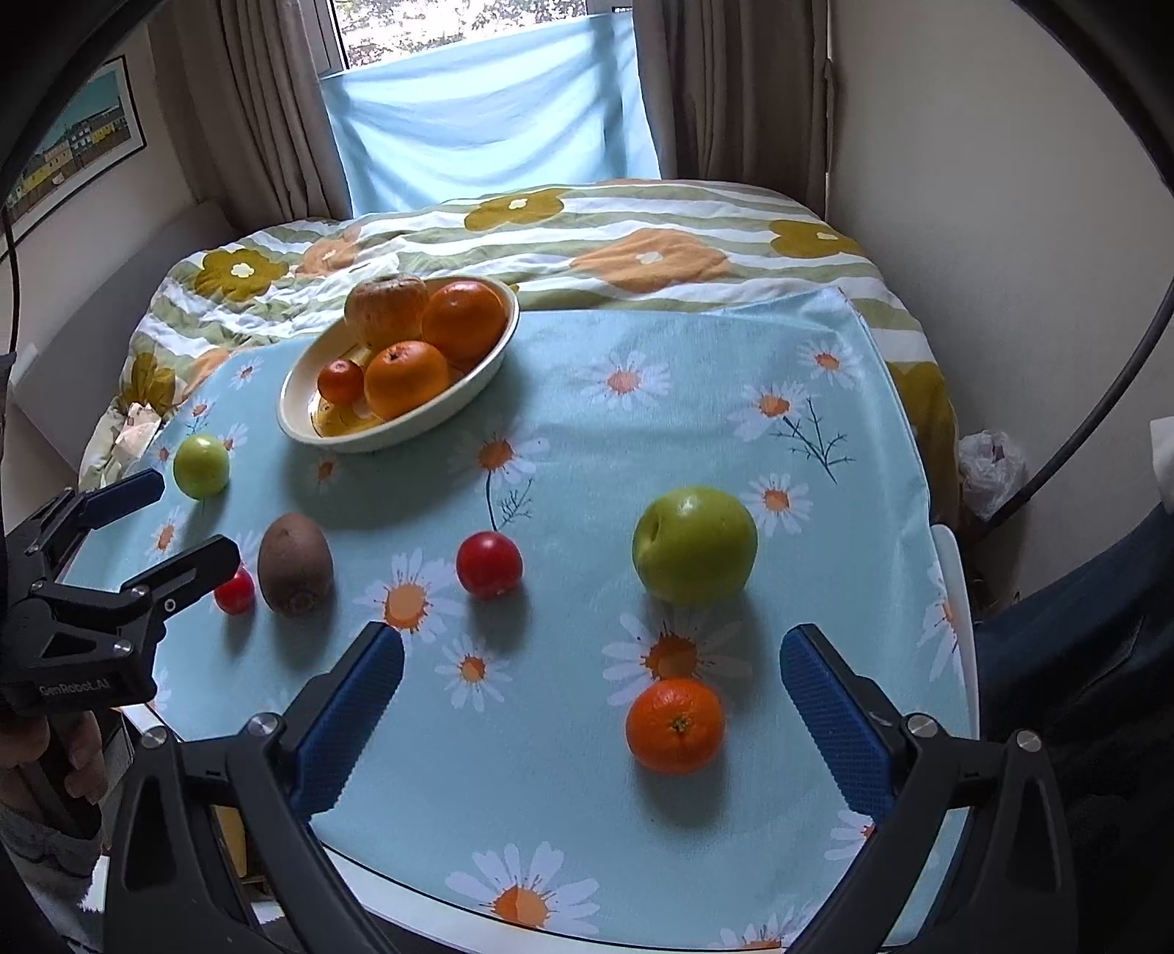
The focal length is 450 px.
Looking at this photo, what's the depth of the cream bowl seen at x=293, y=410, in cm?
28.8 centimetres.
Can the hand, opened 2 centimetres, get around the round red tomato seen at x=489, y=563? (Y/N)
N.
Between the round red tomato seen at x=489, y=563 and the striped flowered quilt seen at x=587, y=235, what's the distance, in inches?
34.3 inches.
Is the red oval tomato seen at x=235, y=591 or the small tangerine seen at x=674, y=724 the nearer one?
The small tangerine.
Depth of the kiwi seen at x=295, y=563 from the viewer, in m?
0.198 metres.
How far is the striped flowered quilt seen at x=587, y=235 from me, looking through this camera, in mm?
836 millimetres.
